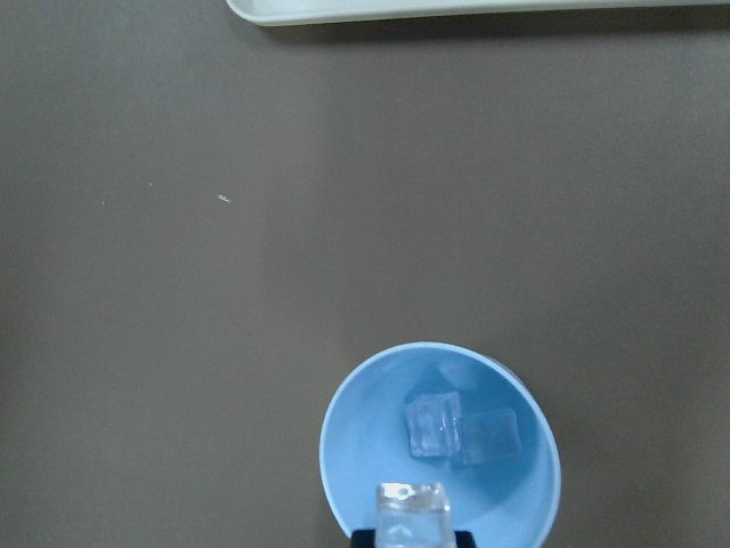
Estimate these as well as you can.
Question: Checking: how far is the spot at [598, 486] from my camera right now? Measure in meters.
Answer: 0.222 m

Question: Checking: how far is the spot at [89, 440] from my camera right now? Measure in meters.
Answer: 0.318 m

Question: Checking: how far is the spot at [381, 153] from my camera right now? Measure in meters.
Answer: 0.268 m

Question: Checking: how far is the spot at [365, 393] from my camera right now? Measure in meters.
Answer: 0.192 m

